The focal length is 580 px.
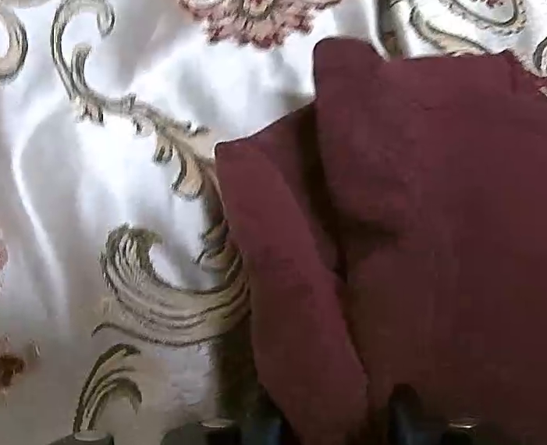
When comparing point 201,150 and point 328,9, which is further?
point 328,9

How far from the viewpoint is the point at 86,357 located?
191 millimetres

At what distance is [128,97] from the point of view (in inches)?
10.20

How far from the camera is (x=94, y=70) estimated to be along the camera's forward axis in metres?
0.26

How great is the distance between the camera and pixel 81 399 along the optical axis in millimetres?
184

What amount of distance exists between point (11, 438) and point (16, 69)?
0.16 meters

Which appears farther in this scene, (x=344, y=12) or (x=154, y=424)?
(x=344, y=12)

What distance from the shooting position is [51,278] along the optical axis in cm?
20.2

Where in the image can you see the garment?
(530, 252)

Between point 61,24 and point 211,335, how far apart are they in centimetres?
16.5

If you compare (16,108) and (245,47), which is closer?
(16,108)

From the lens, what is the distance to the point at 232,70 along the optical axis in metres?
0.28

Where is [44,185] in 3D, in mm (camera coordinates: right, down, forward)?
(-91, -15, 220)

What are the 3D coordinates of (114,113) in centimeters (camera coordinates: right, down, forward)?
(-7.1, -4.8, 24.9)

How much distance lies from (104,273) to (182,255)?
0.03 meters

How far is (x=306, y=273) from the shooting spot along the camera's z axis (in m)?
0.16

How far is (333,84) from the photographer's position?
20.8cm

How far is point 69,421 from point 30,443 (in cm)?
1.6
